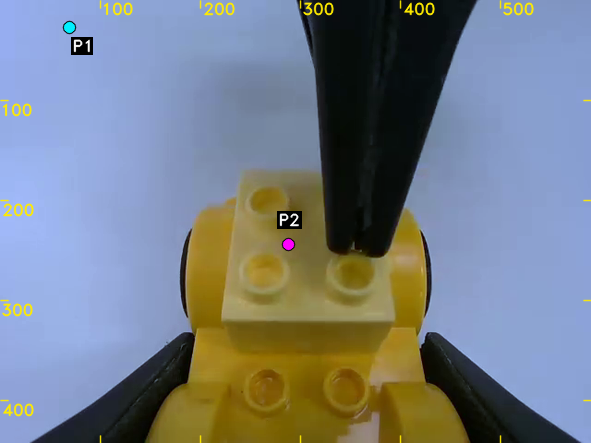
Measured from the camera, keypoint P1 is 18.5 cm away.
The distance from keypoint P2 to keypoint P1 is 19.6 cm.
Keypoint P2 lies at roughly 7.1 cm from the camera.
